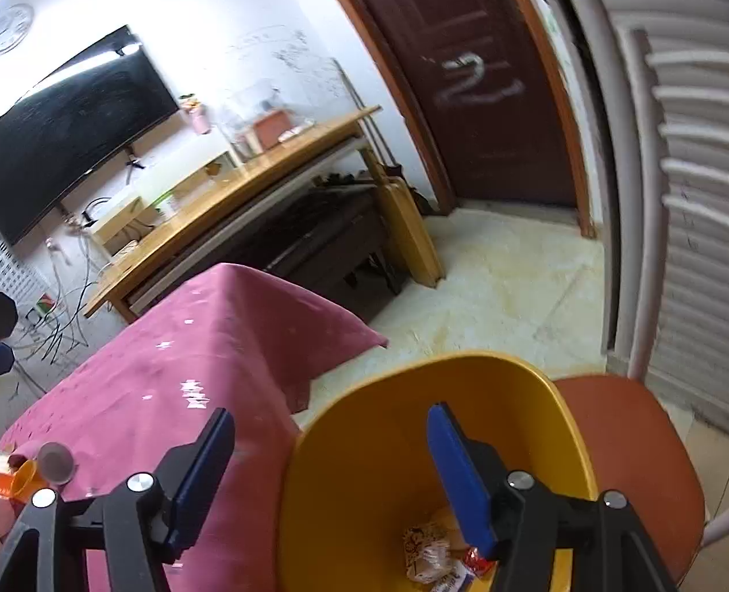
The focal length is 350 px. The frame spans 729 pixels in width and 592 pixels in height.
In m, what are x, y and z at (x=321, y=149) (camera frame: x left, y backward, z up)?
(0.128, -1.064, 0.477)

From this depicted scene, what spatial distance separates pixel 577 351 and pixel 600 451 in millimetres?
706

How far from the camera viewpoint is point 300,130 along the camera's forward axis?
4.583ft

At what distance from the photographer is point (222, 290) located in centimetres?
29.2

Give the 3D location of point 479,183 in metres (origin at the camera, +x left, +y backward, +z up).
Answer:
(-0.606, -1.713, 0.590)

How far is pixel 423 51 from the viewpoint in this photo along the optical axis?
4.434 feet

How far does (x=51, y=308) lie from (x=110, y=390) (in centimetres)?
146.7

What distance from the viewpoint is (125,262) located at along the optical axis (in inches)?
38.84

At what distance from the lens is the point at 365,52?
4.911 ft

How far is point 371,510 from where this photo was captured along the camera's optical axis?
31.8 centimetres

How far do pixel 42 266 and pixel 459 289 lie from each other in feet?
5.959

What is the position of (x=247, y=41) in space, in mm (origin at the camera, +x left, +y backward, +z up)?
(539, -1364, 1306)

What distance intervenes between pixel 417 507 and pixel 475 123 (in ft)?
5.270

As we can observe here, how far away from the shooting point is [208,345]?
0.735 feet

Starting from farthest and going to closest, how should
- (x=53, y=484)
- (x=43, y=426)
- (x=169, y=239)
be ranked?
(x=169, y=239) → (x=43, y=426) → (x=53, y=484)

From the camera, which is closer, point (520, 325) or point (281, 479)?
point (281, 479)

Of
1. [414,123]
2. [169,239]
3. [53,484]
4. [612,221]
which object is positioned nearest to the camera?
[53,484]

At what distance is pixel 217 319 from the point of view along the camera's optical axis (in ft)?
0.828

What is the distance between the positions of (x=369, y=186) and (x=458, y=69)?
751 mm

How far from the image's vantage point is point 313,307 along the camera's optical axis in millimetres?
404

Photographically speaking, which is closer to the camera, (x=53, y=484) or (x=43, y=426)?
(x=53, y=484)

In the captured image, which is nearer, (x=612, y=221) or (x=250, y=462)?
(x=250, y=462)

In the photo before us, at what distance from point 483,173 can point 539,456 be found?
1643 mm
